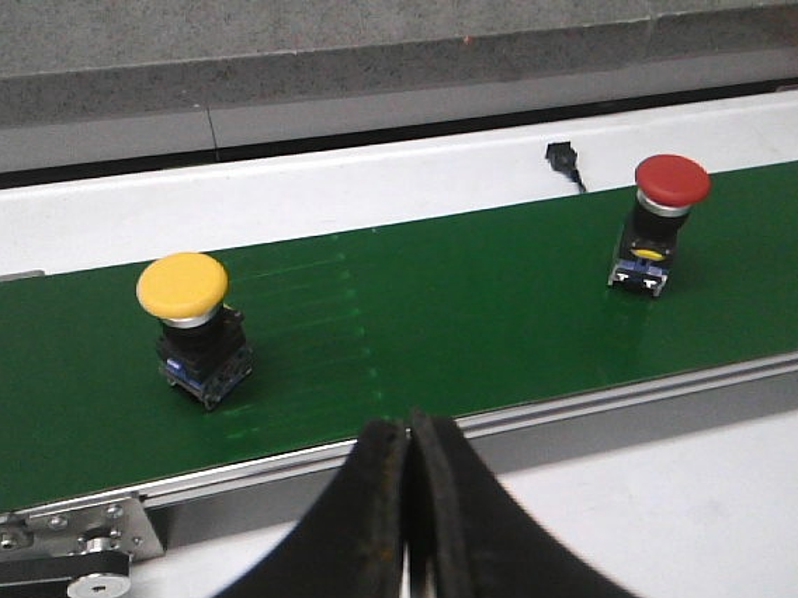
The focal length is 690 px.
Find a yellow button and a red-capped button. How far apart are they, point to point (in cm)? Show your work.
Yellow button: pixel (180, 287), depth ≈ 29.5 cm
Red-capped button: pixel (673, 181), depth ≈ 35.2 cm
Gap across the image ≈ 23.9 cm
Depth gap = 35.2 - 29.5 = 5.7 cm
Distance = sqrt(gap across the image^2 + depth gap^2) = sqrt(23.9^2 + 5.7^2) = 24.6 cm
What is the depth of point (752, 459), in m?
0.41
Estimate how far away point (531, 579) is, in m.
0.07
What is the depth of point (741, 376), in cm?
38.6
